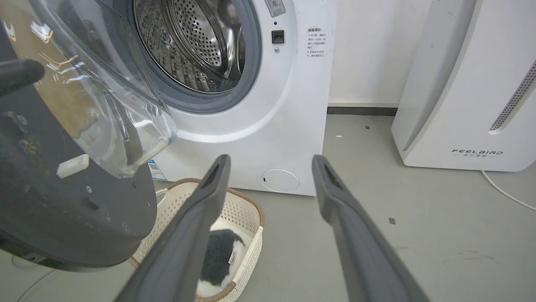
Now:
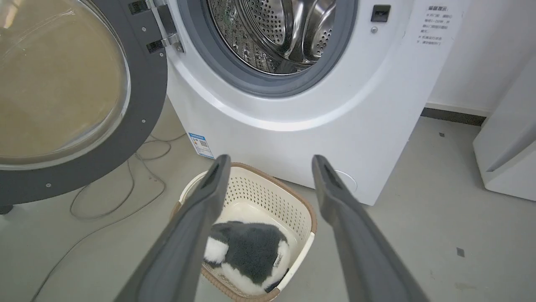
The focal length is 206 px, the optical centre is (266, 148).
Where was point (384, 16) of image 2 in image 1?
[281, 39]
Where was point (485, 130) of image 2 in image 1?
[396, 118]
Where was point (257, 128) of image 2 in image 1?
[202, 143]
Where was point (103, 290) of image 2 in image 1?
out of view
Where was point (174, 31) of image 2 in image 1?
[108, 62]
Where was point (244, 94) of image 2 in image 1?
[184, 113]
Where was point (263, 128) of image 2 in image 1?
[207, 141]
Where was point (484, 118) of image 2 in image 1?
[396, 109]
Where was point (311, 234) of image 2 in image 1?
[260, 227]
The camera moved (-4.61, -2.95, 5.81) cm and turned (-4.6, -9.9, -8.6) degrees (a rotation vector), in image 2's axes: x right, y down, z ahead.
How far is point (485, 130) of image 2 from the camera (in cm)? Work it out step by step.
Match in image 1: (396, 118)
Lens distortion: too large to triangulate
Depth ≈ 62.0 cm
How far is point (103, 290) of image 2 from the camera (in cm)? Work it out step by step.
Match in image 1: out of view, so can't triangulate
Depth ≈ 50.7 cm
